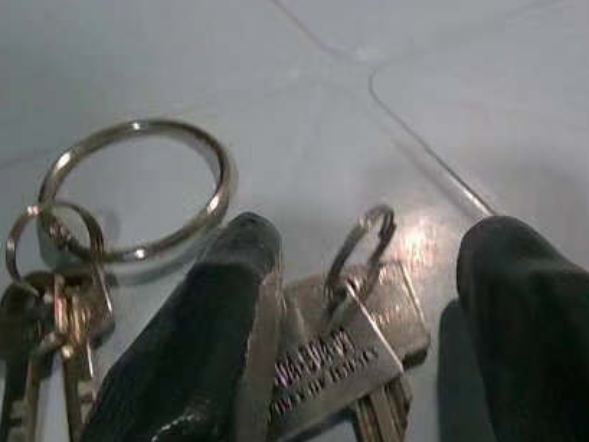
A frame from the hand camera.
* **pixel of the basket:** Not in view
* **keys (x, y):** (334, 353)
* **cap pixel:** Not found
